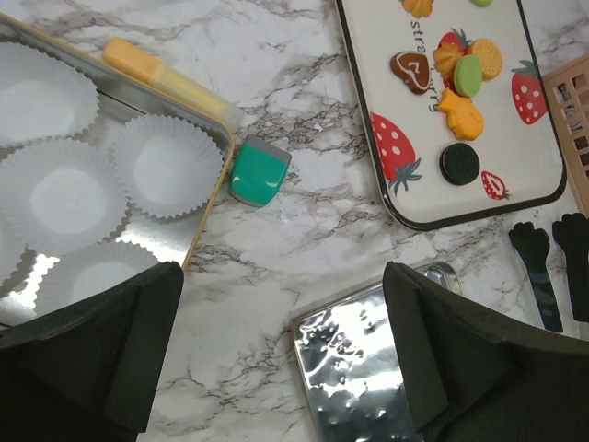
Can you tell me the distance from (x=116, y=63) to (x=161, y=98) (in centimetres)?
6.1

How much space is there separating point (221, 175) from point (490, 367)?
0.215 metres

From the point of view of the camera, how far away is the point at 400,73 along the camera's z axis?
14.96 inches

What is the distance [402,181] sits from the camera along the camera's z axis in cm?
36.7

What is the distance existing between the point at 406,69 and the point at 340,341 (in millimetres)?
284

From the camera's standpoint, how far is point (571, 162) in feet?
1.467

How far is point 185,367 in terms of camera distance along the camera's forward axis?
0.920 ft

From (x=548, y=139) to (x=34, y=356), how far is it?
0.534 m

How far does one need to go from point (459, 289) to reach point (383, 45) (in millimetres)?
271

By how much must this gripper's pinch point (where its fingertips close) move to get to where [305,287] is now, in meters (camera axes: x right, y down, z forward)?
(0.013, 0.037, 0.173)

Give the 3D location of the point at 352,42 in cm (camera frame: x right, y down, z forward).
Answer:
(5.4, -18.0, 35.4)

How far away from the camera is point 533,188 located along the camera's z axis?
0.428 metres

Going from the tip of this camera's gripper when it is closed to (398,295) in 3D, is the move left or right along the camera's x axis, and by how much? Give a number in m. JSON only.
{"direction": "right", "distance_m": 0.043}

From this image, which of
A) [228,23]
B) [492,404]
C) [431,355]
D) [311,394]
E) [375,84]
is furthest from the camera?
[375,84]

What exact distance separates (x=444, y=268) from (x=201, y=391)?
25.9 centimetres

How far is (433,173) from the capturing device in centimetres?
38.3

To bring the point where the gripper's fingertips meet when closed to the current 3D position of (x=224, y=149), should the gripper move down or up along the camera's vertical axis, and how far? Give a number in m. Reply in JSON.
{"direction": "up", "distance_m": 0.078}

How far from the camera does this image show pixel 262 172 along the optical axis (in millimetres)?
300

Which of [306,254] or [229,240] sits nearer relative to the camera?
[229,240]

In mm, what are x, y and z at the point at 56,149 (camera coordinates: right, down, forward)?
(-169, -53, 250)

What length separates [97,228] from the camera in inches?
10.76

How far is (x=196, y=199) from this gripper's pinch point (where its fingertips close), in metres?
0.153

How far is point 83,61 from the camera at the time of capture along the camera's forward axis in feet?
0.803

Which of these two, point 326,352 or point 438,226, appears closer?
point 326,352

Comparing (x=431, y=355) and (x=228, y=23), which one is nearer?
(x=431, y=355)

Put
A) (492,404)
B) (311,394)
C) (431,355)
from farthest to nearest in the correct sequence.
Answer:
(311,394)
(431,355)
(492,404)

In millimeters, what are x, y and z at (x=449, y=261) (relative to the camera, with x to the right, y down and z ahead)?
(160, 38, 378)
